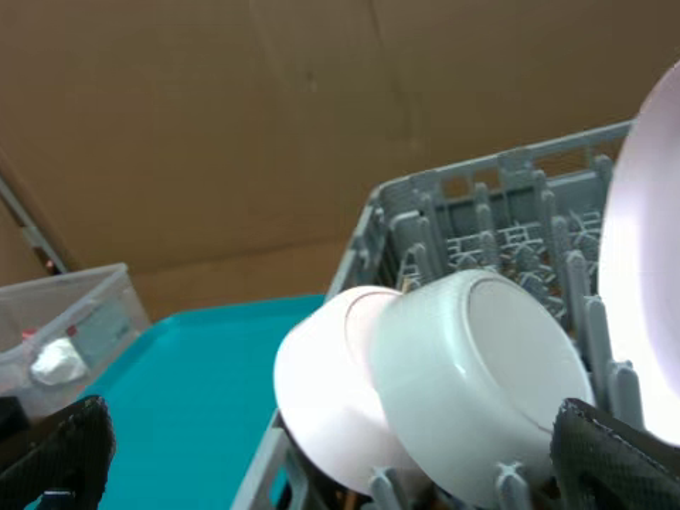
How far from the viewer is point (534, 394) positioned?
200 mm

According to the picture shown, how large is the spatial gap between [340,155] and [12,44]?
57.5 centimetres

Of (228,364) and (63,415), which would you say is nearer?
(63,415)

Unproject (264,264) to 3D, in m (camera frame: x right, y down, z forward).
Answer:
(-0.116, 0.014, 0.705)

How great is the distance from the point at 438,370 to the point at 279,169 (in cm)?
51.8

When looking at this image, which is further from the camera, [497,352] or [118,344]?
[118,344]

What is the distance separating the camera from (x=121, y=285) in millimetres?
572

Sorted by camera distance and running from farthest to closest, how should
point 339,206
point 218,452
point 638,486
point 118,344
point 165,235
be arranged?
point 165,235
point 339,206
point 118,344
point 218,452
point 638,486

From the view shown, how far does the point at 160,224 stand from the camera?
81.4cm

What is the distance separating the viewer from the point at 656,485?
2.63 inches

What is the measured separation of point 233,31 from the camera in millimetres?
580

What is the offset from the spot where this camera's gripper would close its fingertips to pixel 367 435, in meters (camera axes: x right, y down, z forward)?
(0.015, 0.047, 0.114)

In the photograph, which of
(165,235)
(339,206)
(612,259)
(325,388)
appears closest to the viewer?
(325,388)

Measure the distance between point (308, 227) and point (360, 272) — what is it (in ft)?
1.08

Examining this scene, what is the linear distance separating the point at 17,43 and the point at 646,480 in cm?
93.5

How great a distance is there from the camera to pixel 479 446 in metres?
0.18

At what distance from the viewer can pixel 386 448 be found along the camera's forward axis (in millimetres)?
207

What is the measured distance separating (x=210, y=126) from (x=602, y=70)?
1.641 feet

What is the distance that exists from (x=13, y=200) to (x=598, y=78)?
3.523 ft

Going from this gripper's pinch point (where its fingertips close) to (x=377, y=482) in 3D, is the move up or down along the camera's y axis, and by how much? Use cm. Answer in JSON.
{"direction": "down", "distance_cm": 6.2}

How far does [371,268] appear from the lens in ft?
1.36

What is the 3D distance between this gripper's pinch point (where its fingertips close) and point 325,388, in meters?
0.13

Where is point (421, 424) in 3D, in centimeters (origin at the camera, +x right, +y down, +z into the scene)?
(3.4, 7.2, 19.5)

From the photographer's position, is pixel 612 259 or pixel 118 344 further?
pixel 118 344

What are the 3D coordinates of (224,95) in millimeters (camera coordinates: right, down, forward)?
(-160, -221, 633)

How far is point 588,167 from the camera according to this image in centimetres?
45.3

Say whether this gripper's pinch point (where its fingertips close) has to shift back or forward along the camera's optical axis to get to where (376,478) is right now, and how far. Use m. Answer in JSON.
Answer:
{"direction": "forward", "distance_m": 0.100}
